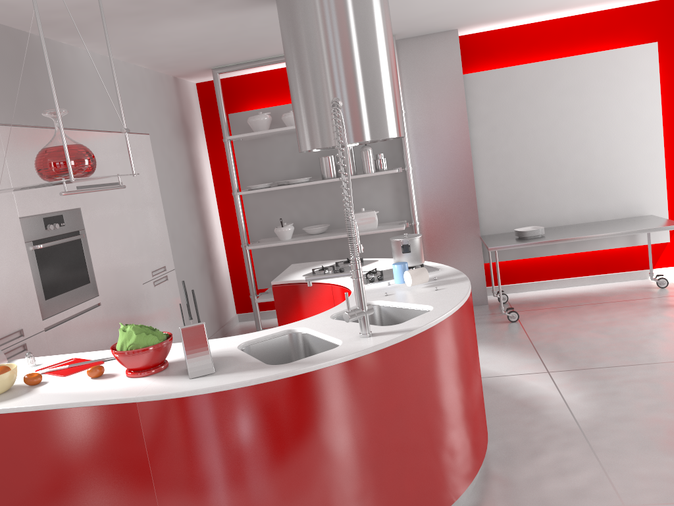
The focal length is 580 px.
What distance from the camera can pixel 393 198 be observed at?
5721 millimetres

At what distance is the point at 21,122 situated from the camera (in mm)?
3366

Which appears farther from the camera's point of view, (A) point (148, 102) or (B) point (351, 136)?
(A) point (148, 102)

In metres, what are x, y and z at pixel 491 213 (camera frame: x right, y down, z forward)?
(1.48, -0.38, 5.61)

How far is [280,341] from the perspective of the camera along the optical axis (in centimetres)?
251

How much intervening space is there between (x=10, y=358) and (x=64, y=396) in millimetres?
1227

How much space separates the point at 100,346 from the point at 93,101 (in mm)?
1730

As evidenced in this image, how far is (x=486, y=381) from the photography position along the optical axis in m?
3.86

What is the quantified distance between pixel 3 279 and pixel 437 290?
7.41 feet

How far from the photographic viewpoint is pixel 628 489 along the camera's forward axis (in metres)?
2.51

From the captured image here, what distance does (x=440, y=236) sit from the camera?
565 centimetres

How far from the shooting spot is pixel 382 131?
323 cm

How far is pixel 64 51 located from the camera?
387cm

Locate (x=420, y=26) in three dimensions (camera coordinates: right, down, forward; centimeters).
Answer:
(72, -193, 499)

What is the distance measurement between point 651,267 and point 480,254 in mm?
1546

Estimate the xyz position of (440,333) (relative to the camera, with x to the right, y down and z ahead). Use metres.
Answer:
(0.42, 0.33, 2.37)

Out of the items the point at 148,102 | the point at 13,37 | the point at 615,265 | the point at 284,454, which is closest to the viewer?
the point at 284,454

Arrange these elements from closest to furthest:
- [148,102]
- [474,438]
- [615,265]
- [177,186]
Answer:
1. [474,438]
2. [148,102]
3. [177,186]
4. [615,265]

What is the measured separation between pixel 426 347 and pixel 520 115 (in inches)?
149

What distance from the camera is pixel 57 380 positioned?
2283mm

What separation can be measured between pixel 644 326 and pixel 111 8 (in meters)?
4.28

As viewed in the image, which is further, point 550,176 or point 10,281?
point 550,176

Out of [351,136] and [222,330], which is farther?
[222,330]
